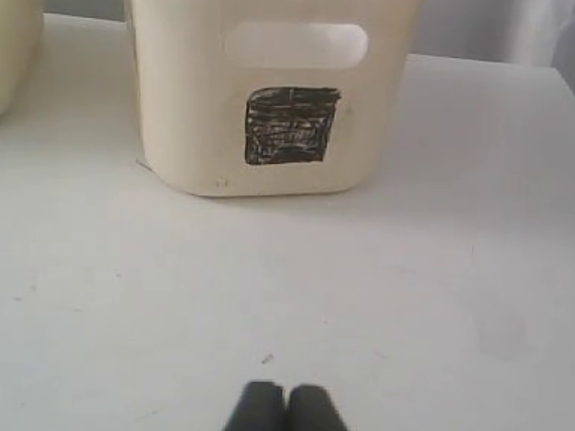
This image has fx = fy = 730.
Query: Is the spot at pixel [188, 143] farther from the camera than the spot at pixel [472, 407]?
Options: No | Yes
Result: Yes
Query: Based on this photo, what's the distance between the spot at pixel [251, 231] and the spot at pixel [472, 407]?
Options: 8.0 cm | 17.2 cm | 36.9 cm
Result: 17.2 cm
Query: Who's closer to the camera, the spot at pixel [566, 131] or the spot at pixel [278, 140]?
Options: the spot at pixel [566, 131] | the spot at pixel [278, 140]
Result: the spot at pixel [278, 140]
Query: please estimate depth for the spot at pixel [251, 231]
Options: 77.1 cm | 44.8 cm | 26.0 cm
Result: 44.8 cm
Query: Please tell me whether the spot at pixel [439, 143] or the spot at pixel [57, 288] is farther from the camera.
Options: the spot at pixel [439, 143] | the spot at pixel [57, 288]
Result: the spot at pixel [439, 143]
Query: Distance, the spot at pixel [278, 140] to the spot at pixel [439, 143]?
Options: 17.3 cm | 31.3 cm
Result: 17.3 cm
